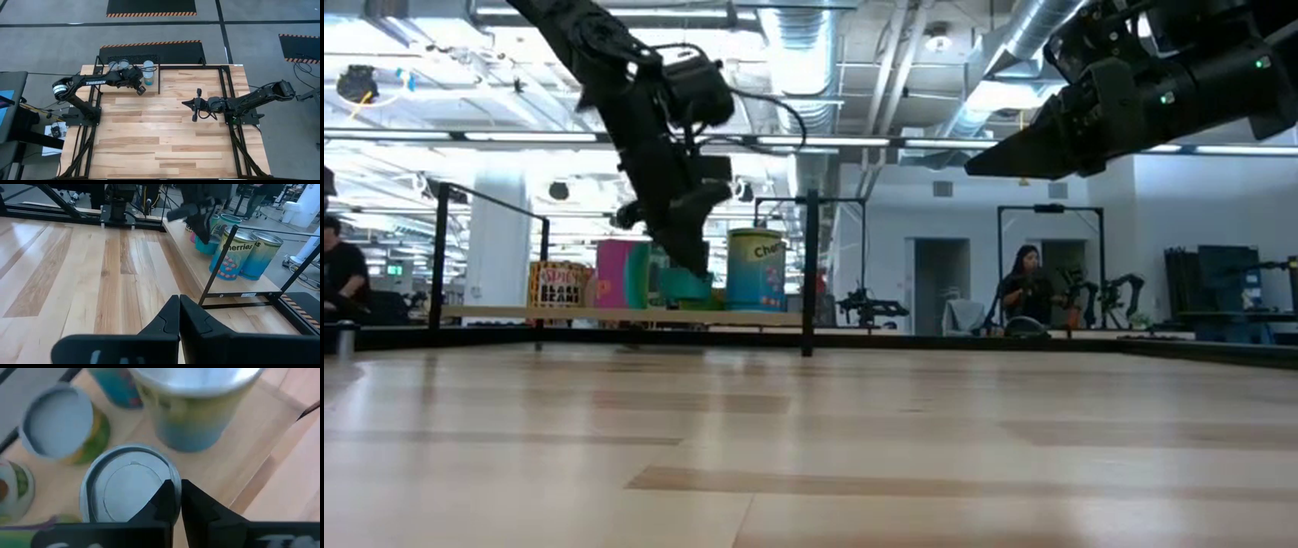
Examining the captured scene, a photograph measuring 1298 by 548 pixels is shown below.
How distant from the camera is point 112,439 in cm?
17.2

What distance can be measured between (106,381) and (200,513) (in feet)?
0.391

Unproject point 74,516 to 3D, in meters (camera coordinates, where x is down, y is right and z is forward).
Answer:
(0.053, -0.078, 0.159)

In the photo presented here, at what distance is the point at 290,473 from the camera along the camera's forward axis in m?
0.191

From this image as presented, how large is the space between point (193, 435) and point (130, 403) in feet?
0.262

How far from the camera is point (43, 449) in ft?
0.474

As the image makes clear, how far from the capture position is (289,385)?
21.3 centimetres

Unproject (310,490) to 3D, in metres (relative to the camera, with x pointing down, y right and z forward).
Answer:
(0.036, 0.163, 0.185)

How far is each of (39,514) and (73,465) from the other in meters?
0.055

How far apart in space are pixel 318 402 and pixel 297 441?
5.7cm

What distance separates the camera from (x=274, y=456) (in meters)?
0.197

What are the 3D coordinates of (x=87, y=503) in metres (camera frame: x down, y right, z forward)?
(0.030, -0.048, 0.113)

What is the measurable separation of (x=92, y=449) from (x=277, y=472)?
0.197 meters

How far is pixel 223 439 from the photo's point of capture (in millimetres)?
162

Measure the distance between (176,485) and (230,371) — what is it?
0.061 meters

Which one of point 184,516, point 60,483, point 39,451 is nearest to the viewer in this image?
point 184,516

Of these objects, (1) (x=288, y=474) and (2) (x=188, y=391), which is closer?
(2) (x=188, y=391)

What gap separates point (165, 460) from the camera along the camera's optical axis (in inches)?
4.40

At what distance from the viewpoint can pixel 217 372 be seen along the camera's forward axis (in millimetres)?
68

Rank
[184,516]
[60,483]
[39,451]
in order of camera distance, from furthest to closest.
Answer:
1. [60,483]
2. [39,451]
3. [184,516]

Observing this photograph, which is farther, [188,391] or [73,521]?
[73,521]

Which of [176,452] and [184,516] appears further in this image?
[176,452]

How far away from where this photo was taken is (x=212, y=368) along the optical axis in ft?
0.225
